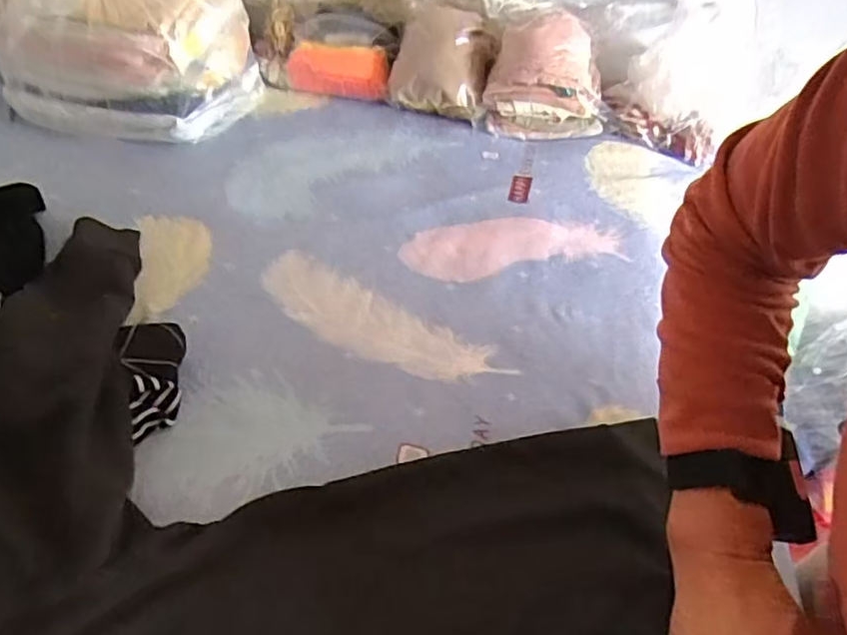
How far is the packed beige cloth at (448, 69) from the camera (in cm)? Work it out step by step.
Endpoints: (454, 6), (430, 114)
Actual span: about 18.9 cm
Span in the image = sqrt((454 - 430)^2 + (114 - 6)^2) = 111 px
Focal length: about 650 px
Depth = focal length * actual span / span in the image = 650 * 18.9 / 111 = 110.7 cm
